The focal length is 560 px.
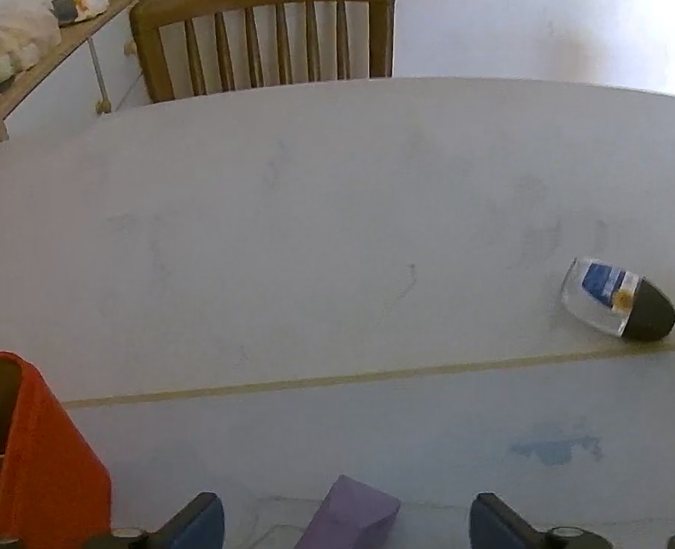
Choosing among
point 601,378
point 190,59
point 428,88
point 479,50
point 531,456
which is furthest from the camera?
point 479,50

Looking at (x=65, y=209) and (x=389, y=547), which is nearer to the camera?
(x=389, y=547)

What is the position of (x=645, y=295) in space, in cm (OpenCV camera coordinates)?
(13.4, 0.5, 21.8)

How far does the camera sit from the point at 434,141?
356 mm

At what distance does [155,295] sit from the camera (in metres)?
0.258

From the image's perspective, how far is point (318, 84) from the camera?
0.441m

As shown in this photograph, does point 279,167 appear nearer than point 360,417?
No

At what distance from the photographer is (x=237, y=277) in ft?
0.864

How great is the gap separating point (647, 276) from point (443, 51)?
915 millimetres

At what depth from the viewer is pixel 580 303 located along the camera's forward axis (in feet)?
0.737

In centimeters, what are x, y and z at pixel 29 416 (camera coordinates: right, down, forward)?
(-8.6, 3.6, 13.5)

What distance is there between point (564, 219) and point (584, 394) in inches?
4.70

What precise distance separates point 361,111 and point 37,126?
0.368m

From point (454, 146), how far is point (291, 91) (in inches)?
6.05

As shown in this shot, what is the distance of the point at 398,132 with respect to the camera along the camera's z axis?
1.205ft

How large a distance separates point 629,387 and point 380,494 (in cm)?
11.3

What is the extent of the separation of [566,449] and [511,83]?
13.61 inches

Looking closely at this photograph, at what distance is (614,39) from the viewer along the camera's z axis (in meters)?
1.020

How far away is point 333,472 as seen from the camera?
181 millimetres

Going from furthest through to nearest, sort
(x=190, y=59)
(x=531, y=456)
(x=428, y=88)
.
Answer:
(x=190, y=59) → (x=428, y=88) → (x=531, y=456)

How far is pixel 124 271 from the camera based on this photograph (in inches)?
10.86

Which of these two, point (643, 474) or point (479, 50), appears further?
point (479, 50)

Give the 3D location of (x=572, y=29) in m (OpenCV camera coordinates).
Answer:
(0.473, -0.526, 1.011)
